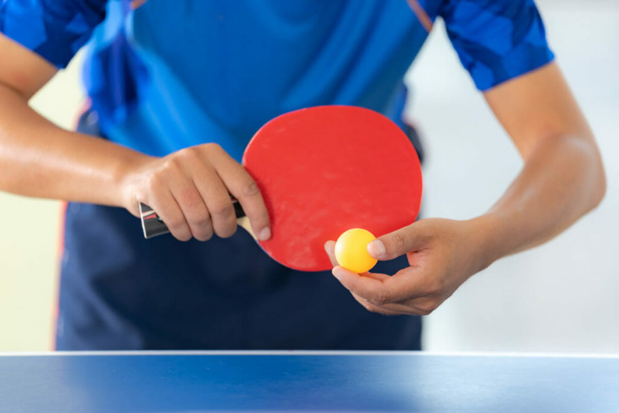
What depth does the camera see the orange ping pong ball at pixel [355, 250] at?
~91.1 cm
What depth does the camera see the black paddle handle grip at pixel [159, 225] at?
~92.6 cm
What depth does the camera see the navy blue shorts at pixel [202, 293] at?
~117.9 cm
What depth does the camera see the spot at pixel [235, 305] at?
~118.4 cm
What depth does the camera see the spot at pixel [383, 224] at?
~98.8 cm
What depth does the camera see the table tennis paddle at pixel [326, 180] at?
~99.2 cm
